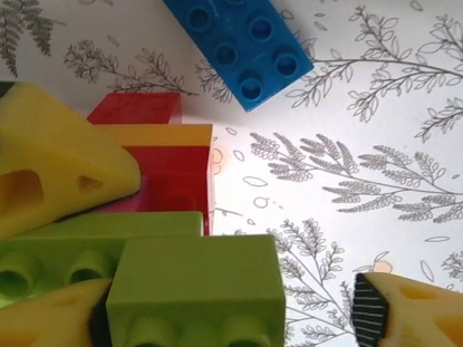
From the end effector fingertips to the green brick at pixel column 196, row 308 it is 21 mm.
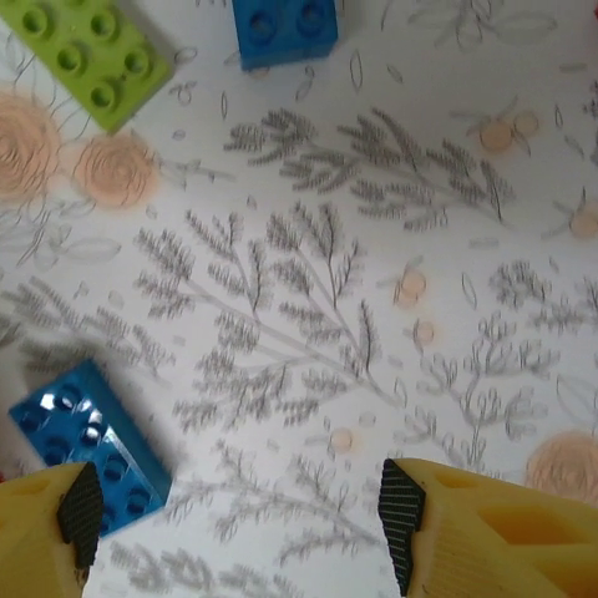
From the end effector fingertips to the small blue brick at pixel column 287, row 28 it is 136 mm.
